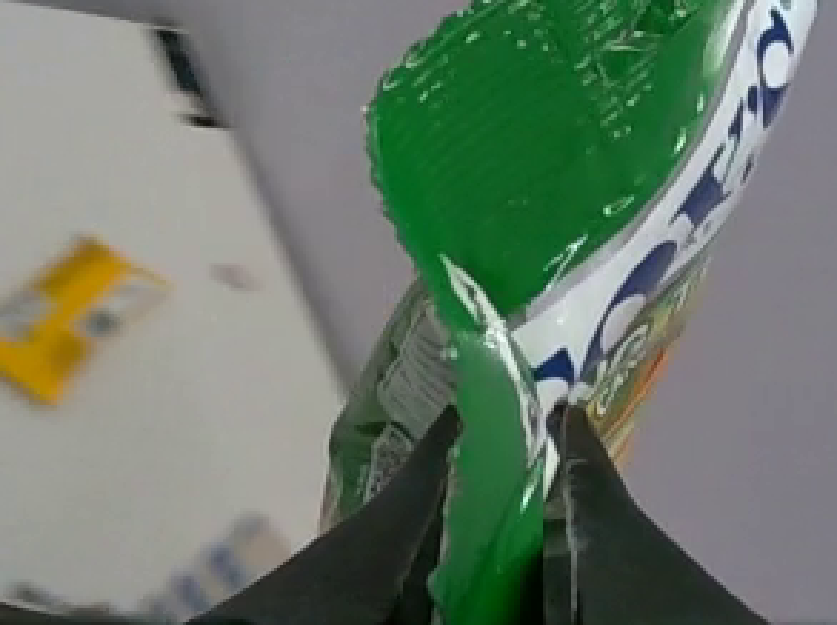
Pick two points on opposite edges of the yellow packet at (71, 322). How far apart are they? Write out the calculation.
Actual size ≈ 6.4 cm
Edges: (29, 281), (97, 347)
Apparent size = √((97 - 29)² + (347 - 281)²) = 95 px
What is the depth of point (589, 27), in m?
0.115
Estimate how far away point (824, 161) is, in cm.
59.4
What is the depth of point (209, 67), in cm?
95.9
